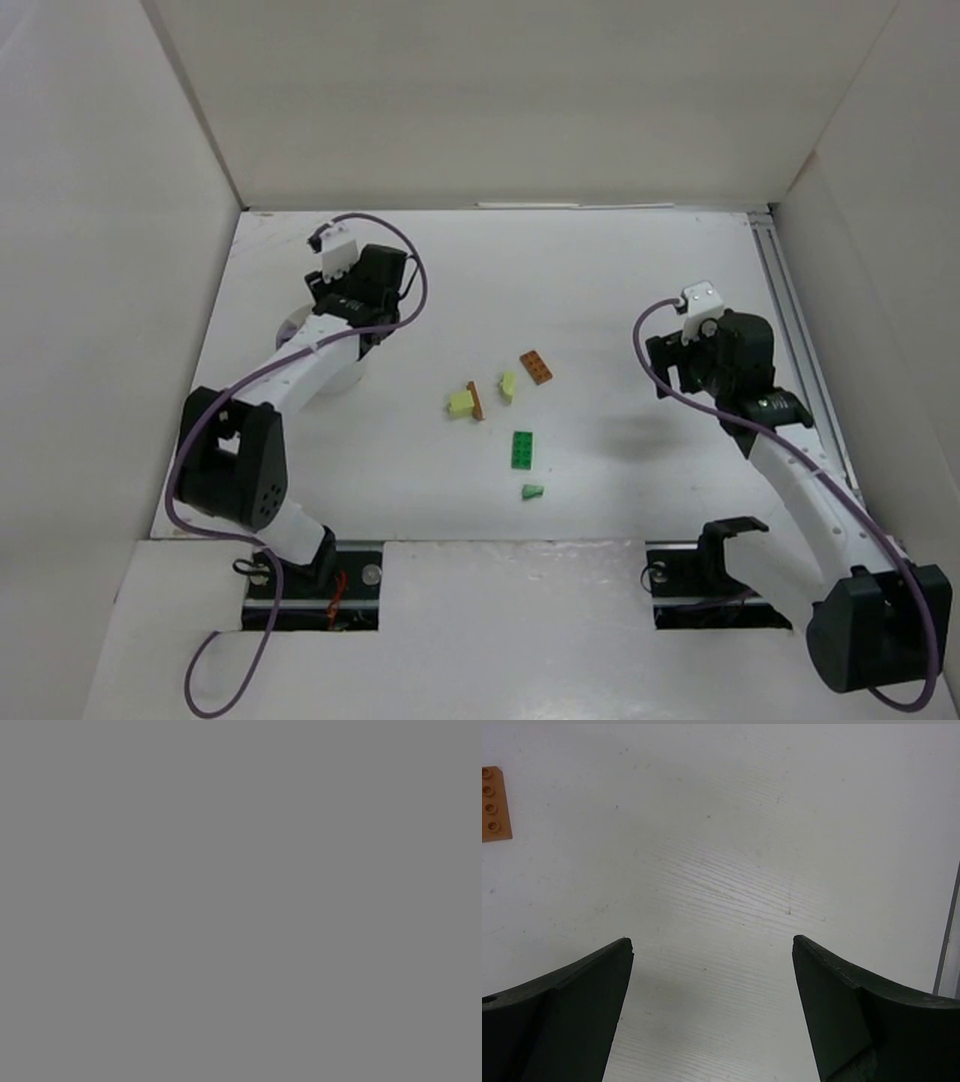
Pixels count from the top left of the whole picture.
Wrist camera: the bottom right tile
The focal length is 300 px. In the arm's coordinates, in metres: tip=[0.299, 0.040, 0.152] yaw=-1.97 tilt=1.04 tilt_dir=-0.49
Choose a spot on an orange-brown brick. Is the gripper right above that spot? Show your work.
Orange-brown brick: at (495, 805)
Spot straight below the gripper: (696, 947)
Offset right in the picture: about -0.171 m
Offset up in the picture: about 0.120 m
Picture right, in the arm's axes = (cos(yaw), sin(yaw)) = (cos(-1.97), sin(-1.97)) = (-0.389, -0.921)
Picture up, in the arm's axes = (-sin(yaw), cos(yaw)) = (0.921, -0.389)
Move = offset right * picture right + offset up * picture up = -0.171 * (-0.389, -0.921) + 0.120 * (0.921, -0.389) = (0.177, 0.111) m
Target = tip + move = (0.299, 0.040) + (0.177, 0.111) = (0.476, 0.151) m
Length of the move = sqrt(0.177^2 + 0.111^2) = 0.209 m
Lined up (within 0.02 m)? 0.209 >= 0.02, so no
